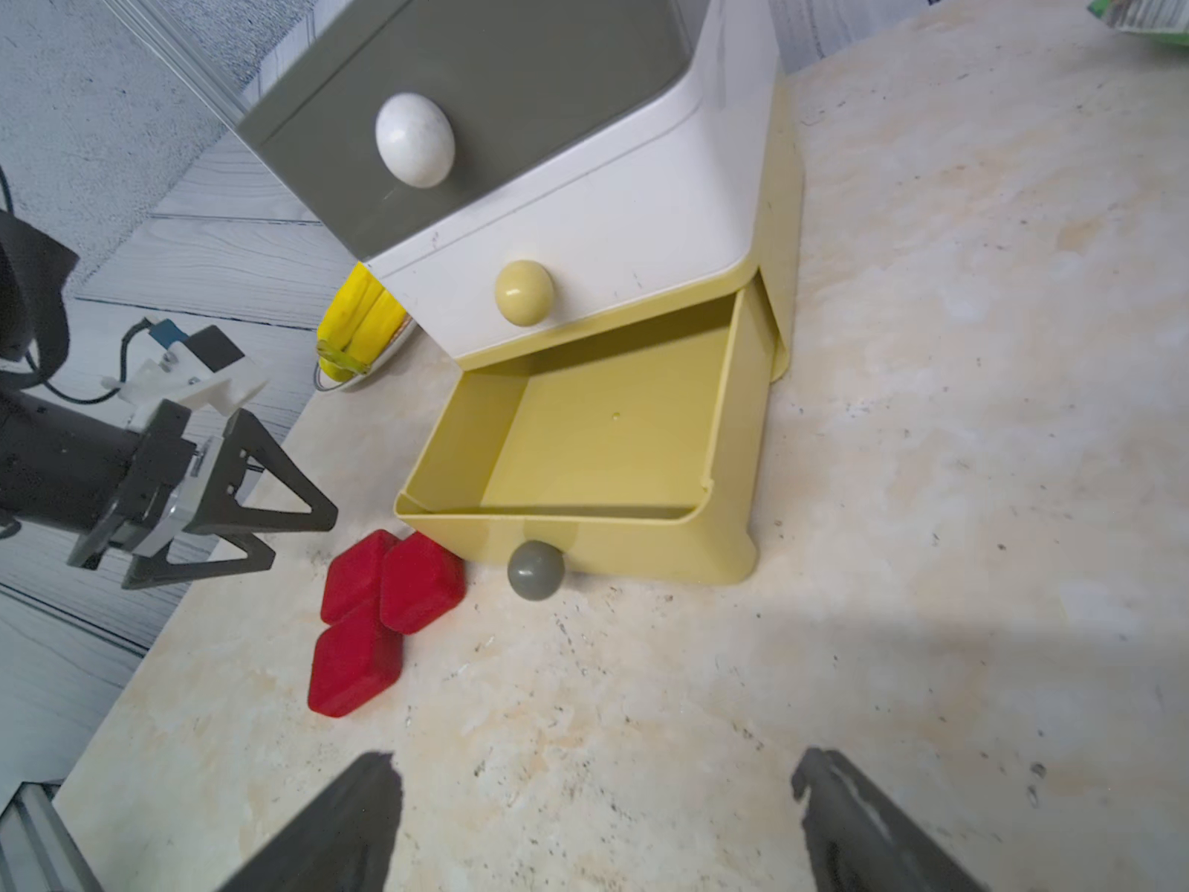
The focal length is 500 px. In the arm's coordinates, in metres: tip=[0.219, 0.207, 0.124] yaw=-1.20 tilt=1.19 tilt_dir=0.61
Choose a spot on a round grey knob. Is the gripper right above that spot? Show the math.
Round grey knob: pixel (536, 562)
Spot straight below the gripper: (773, 821)
Offset right in the image ≈ -0.082 m
Offset up in the image ≈ 0.097 m
Image right, in the arm's axes = (cos(yaw), sin(yaw)) = (cos(-1.20), sin(-1.20)) = (0.362, -0.932)
Image up, in the arm's axes = (-sin(yaw), cos(yaw)) = (0.932, 0.362)
Move = offset right · image right + offset up · image up = -0.082 · (0.362, -0.932) + 0.097 · (0.932, 0.362) = (0.061, 0.112) m
New position = tip + move = (0.219, 0.207) + (0.061, 0.112) = (0.280, 0.319) m
Length of the move = √(0.061² + 0.112²) = 0.128 m
Lined up (within 0.02 m)? 0.128 ≥ 0.02, so no
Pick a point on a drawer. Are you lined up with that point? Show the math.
Drawer: pixel (595, 444)
Spot straight below the gripper: (773, 821)
Offset right in the image ≈ -0.069 m
Offset up in the image ≈ 0.186 m
Image right, in the arm's axes = (cos(yaw), sin(yaw)) = (cos(-1.20), sin(-1.20)) = (0.362, -0.932)
Image up, in the arm's axes = (-sin(yaw), cos(yaw)) = (0.932, 0.362)
Move = offset right · image right + offset up · image up = -0.069 · (0.362, -0.932) + 0.186 · (0.932, 0.362) = (0.148, 0.132) m
New position = tip + move = (0.219, 0.207) + (0.148, 0.132) = (0.367, 0.339) m
Length of the move = √(0.148² + 0.132²) = 0.198 m
Lined up (within 0.02 m)? 0.198 ≥ 0.02, so no
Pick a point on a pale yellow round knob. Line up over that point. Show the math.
Pale yellow round knob: pixel (526, 283)
Spot straight below the gripper: (773, 821)
Offset right in the image ≈ -0.047 m
Offset up in the image ≈ 0.192 m
Image right, in the arm's axes = (cos(yaw), sin(yaw)) = (cos(-1.20), sin(-1.20)) = (0.362, -0.932)
Image up, in the arm's axes = (-sin(yaw), cos(yaw)) = (0.932, 0.362)
Move = offset right · image right + offset up · image up = -0.047 · (0.362, -0.932) + 0.192 · (0.932, 0.362) = (0.162, 0.113) m
New position = tip + move = (0.219, 0.207) + (0.162, 0.113) = (0.381, 0.320) m
Length of the move = √(0.162² + 0.113²) = 0.198 m
Lined up before the move (within 0.02 m)? 0.198 ≥ 0.02, so no
